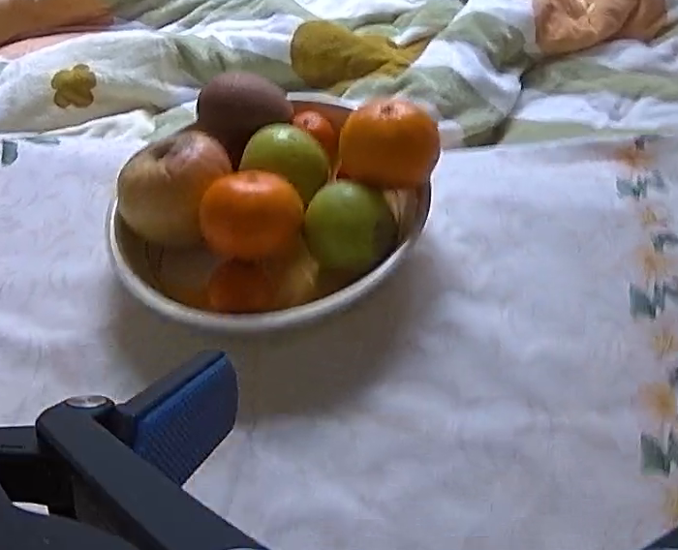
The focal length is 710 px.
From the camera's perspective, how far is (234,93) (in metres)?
0.44

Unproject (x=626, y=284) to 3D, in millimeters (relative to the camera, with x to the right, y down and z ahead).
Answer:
(162, 7, 388)

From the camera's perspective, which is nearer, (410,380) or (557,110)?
(410,380)

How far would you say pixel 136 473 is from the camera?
8.0 cm

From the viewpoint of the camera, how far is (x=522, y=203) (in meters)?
0.44

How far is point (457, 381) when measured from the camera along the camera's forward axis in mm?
362

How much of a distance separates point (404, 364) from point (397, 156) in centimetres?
11.2

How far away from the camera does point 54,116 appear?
85.3cm

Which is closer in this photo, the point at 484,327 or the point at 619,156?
the point at 484,327

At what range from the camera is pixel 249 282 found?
1.244 ft

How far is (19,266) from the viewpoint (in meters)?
0.45

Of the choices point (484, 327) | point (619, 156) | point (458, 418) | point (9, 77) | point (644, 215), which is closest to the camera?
point (458, 418)

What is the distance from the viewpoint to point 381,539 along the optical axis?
31.1 centimetres

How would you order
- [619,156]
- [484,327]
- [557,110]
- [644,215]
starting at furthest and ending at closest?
[557,110] > [619,156] > [644,215] > [484,327]

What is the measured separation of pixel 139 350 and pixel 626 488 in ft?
0.87

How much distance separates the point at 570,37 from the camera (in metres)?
0.85

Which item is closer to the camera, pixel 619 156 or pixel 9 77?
pixel 619 156

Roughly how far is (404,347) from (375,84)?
442mm

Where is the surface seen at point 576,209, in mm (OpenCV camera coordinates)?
(147, -39, 430)

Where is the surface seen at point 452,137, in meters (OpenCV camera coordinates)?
(0.114, -0.140, 0.716)

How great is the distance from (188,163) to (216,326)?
0.317 ft

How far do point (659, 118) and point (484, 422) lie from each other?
0.57 m

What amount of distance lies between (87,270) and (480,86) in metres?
0.49
